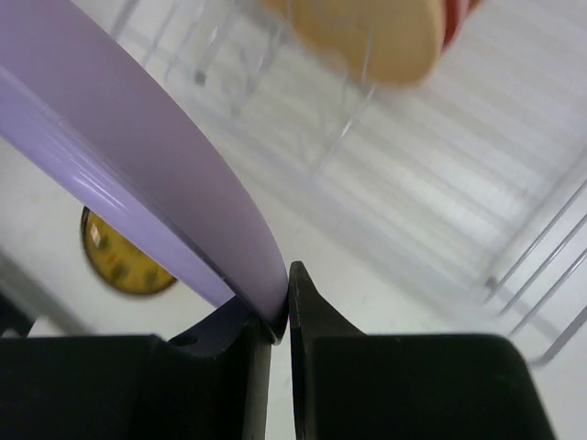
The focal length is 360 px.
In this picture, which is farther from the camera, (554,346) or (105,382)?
(554,346)

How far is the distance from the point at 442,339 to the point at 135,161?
6.0cm

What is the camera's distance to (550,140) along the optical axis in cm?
30.9

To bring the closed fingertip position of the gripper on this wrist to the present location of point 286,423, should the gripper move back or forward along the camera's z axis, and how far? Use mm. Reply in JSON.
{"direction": "back", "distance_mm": 81}

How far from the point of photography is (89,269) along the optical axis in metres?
0.445

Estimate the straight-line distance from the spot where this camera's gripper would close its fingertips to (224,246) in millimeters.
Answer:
69

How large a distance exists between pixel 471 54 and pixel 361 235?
19.1 cm

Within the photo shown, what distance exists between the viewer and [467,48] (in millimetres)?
322

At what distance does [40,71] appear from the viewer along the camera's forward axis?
6.3 centimetres

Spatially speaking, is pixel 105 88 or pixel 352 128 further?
pixel 352 128

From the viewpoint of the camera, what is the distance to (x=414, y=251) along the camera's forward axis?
34.3 centimetres

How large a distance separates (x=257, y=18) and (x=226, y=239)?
0.361 m

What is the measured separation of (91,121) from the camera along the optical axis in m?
0.065

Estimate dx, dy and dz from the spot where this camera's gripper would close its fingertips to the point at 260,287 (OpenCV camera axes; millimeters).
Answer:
(-4, -3, -56)

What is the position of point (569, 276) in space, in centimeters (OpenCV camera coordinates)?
(23.6, 4.6, 30.9)

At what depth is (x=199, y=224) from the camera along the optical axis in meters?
0.077

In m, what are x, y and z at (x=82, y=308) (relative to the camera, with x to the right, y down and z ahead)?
(-0.268, 0.108, 0.451)

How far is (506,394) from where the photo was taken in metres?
0.031

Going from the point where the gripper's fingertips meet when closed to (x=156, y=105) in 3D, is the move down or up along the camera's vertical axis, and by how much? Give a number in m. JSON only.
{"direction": "up", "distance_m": 0.043}

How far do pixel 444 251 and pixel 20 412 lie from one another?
0.346 meters

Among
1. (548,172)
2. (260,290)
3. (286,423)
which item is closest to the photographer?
(286,423)

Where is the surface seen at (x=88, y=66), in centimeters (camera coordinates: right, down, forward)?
(-3.9, -3.0, 6.8)

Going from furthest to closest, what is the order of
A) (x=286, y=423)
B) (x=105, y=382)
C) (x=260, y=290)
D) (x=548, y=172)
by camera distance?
(x=548, y=172)
(x=260, y=290)
(x=286, y=423)
(x=105, y=382)

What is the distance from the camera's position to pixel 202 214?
0.254 feet

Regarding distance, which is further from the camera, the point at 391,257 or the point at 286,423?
the point at 391,257

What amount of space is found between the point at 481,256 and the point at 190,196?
0.318 m

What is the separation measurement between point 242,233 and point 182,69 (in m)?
0.372
